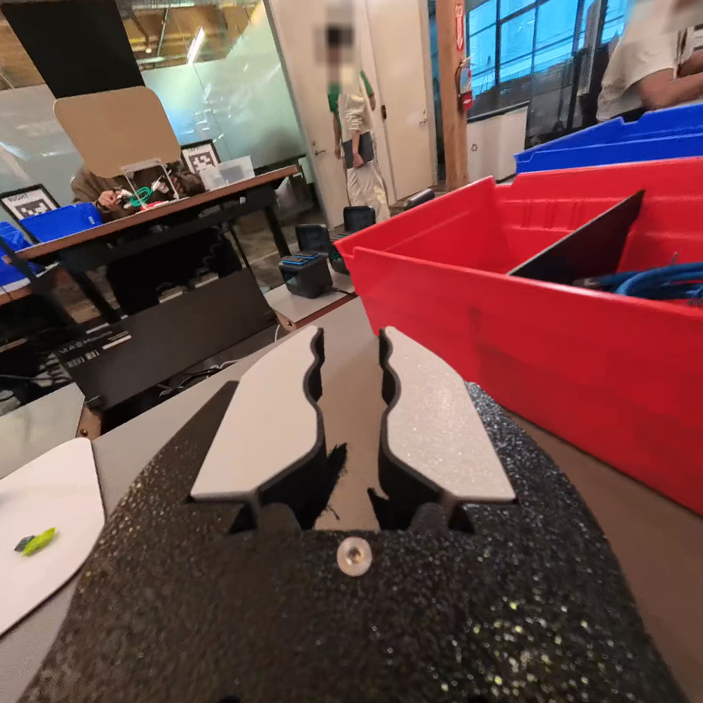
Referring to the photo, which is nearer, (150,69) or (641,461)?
(641,461)

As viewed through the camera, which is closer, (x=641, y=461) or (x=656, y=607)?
(x=656, y=607)

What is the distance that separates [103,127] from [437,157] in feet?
16.28

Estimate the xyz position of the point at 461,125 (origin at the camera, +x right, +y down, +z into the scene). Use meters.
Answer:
(1.143, -2.356, 3.074)

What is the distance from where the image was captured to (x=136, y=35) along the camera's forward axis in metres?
2.57

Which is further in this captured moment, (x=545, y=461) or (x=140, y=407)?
(x=140, y=407)

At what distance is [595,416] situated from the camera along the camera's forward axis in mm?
142

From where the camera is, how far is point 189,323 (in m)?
0.41

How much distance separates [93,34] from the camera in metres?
0.91

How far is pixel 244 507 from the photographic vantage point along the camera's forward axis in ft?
0.20

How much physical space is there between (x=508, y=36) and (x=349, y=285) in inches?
222.32

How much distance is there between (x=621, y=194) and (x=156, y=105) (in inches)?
60.42

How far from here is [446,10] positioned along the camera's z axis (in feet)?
8.59

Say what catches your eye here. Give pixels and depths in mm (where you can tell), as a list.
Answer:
- white rounded board (38,532): 207 mm
- black divider (582,247): 211 mm
- blue bin (608,140)
- red bin (532,342): 146 mm
- grey table (350,384): 261 mm

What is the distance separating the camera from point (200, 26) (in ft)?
9.07

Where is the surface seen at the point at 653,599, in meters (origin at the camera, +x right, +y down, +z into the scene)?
(0.116, 0.095, 0.113)

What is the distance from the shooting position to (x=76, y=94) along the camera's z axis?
1.00m

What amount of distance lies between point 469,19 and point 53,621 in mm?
6255
